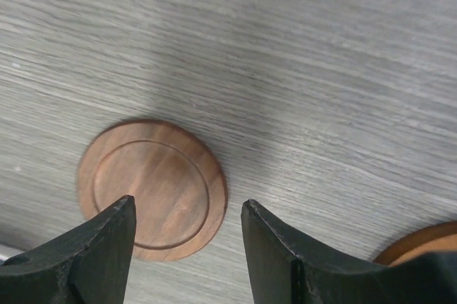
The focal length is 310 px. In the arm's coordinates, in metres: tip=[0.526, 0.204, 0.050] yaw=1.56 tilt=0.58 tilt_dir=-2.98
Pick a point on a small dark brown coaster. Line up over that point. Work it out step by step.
Small dark brown coaster: pixel (148, 161)
Going straight down, the gripper lands at: (193, 186)
Error right in the image ≈ -0.026 m
Error up in the image ≈ 0.013 m
Image right, in the arm's axes = (cos(yaw), sin(yaw)) = (cos(1.56), sin(1.56)) = (0.011, 1.000)
Image up, in the arm's axes = (-sin(yaw), cos(yaw)) = (-1.000, 0.011)
Move = error right × image right + error up × image up = -0.026 × (0.011, 1.000) + 0.013 × (-1.000, 0.011) = (-0.013, -0.026) m
New position = tip + move = (0.526, 0.204) + (-0.013, -0.026) = (0.513, 0.178) m
Length of the move = √((-0.013)² + (-0.026)²) = 0.029 m
Already lined up (within 0.02 m)? 0.029 ≥ 0.02, so no
